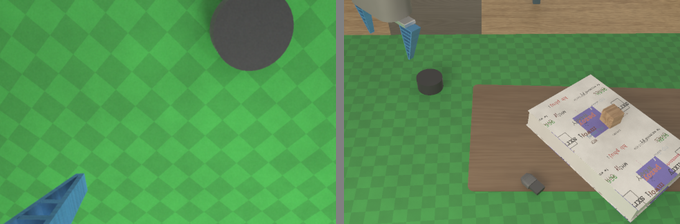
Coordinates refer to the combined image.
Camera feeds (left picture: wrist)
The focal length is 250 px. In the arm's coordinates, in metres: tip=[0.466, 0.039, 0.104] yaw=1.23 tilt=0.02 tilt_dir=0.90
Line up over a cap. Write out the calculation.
Cap: pixel (251, 32)
Going straight down, the gripper lands at: (199, 91)
Gap right in the picture ≈ 0.028 m
Gap up in the picture ≈ 0.044 m
Picture right, in the arm's axes = (cos(yaw), sin(yaw)) = (cos(1.23), sin(1.23)) = (0.334, 0.942)
Picture up, in the arm's axes = (-sin(yaw), cos(yaw)) = (-0.942, 0.334)
Move = gap right × picture right + gap up × picture up = 0.028 × (0.334, 0.942) + 0.044 × (-0.942, 0.334) = (-0.032, 0.041) m
Target = tip + move = (0.466, 0.039) + (-0.032, 0.041) = (0.434, 0.080) m
Length of the move = √((-0.032)² + 0.041²) = 0.052 m
Lined up before moving (within 0.02 m)? 0.052 ≥ 0.02, so no
